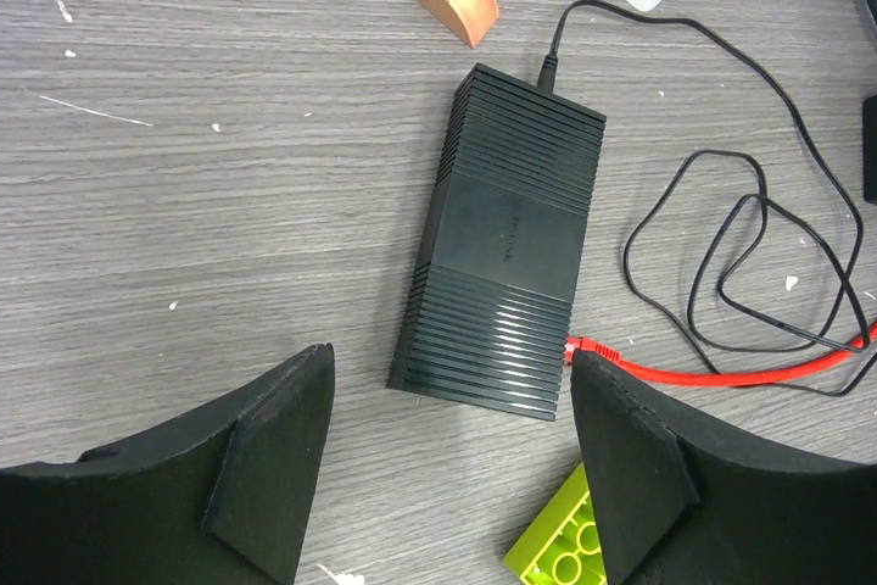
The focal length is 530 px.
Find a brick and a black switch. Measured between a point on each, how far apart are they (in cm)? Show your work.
Brick: at (559, 549), depth ≈ 21.4 cm
Black switch: at (504, 244), depth ≈ 21.3 cm
Gap across the image ≈ 12.6 cm
Depth gap = 21.4 − 21.3 = 0.1 cm
Straight-line distance = √(gap across the image² + depth gap²) = √(12.6² + 0.1²) = 12.6 cm
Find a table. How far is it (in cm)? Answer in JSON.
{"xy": [128, 219], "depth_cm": 19.5}
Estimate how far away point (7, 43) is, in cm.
18.9
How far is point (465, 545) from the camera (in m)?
0.222
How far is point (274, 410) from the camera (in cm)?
10.2
